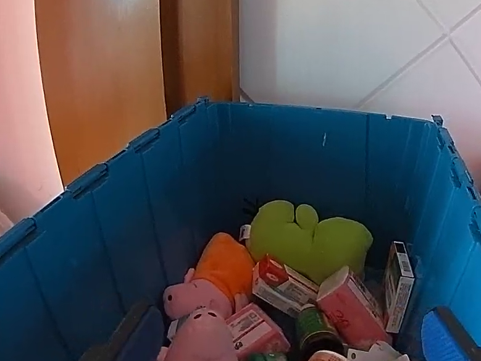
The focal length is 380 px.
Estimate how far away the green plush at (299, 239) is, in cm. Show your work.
True span ≈ 19.2 cm
Opposite edges: (251, 223), (364, 261)
Apparent span = √((364 − 251)² + (261 − 223)²) = 119 px
Depth = focal length × true span / apparent span = 380 × 19.2 / 119 = 61.3 cm
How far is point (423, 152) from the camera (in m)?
0.56
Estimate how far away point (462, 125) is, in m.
0.76
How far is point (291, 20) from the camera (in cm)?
69.6
